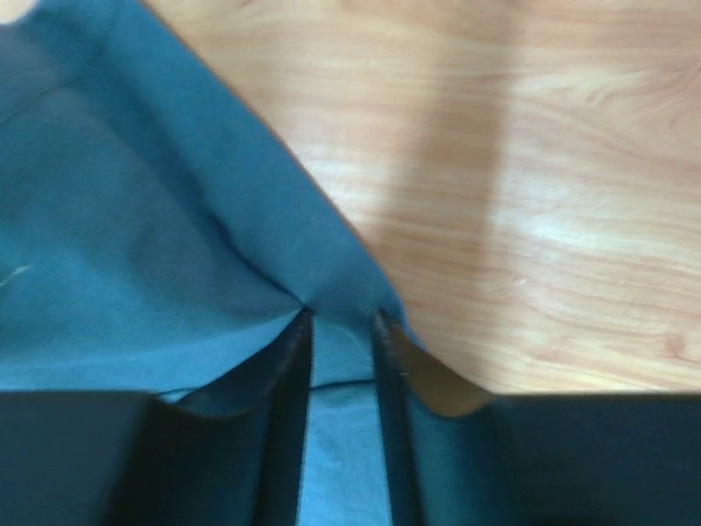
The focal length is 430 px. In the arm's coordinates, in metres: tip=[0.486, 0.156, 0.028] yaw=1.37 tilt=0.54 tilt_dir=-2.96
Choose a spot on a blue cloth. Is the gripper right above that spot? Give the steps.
Blue cloth: pixel (167, 235)
Where the gripper would land: (343, 316)
Error right in the image ≈ -0.062 m
Error up in the image ≈ 0.027 m
Image right, in the arm's axes = (cos(yaw), sin(yaw)) = (cos(1.37), sin(1.37)) = (0.199, 0.980)
Image up, in the arm's axes = (-sin(yaw), cos(yaw)) = (-0.980, 0.199)
Move = error right * image right + error up * image up = -0.062 * (0.199, 0.980) + 0.027 * (-0.980, 0.199) = (-0.039, -0.055) m
New position = tip + move = (0.486, 0.156) + (-0.039, -0.055) = (0.447, 0.101) m
Distance to move = sqrt((-0.039)^2 + (-0.055)^2) = 0.067 m
Lined up (within 0.02 m)? 0.067 >= 0.02, so no
